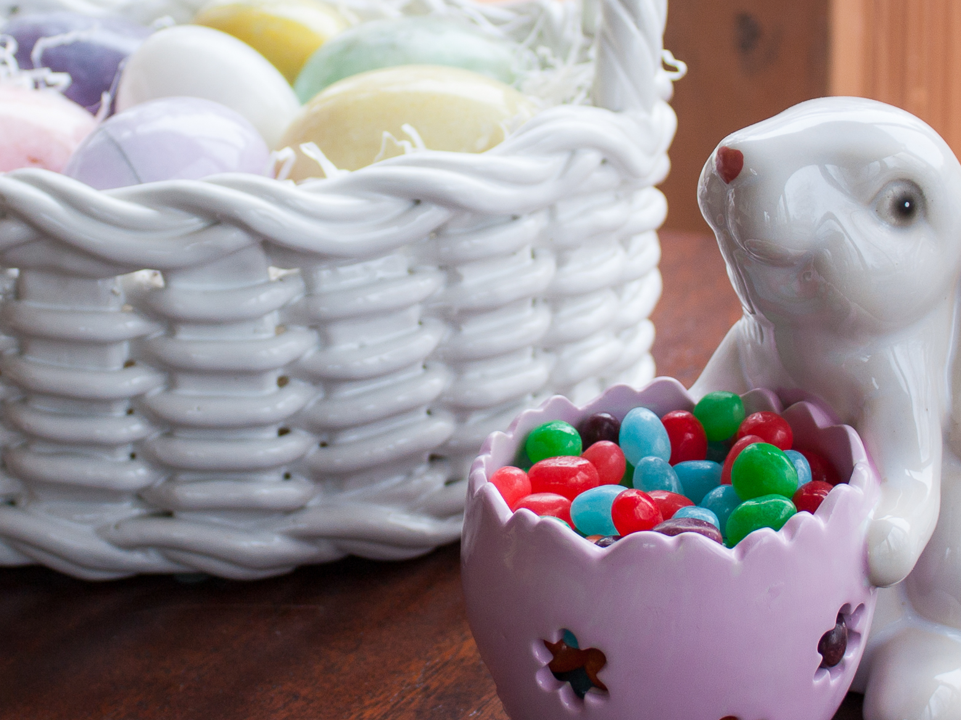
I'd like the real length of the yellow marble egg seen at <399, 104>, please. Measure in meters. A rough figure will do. 0.07 m.
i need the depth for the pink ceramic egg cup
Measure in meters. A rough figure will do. 0.48 m.
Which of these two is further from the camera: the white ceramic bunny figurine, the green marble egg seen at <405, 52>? The green marble egg.
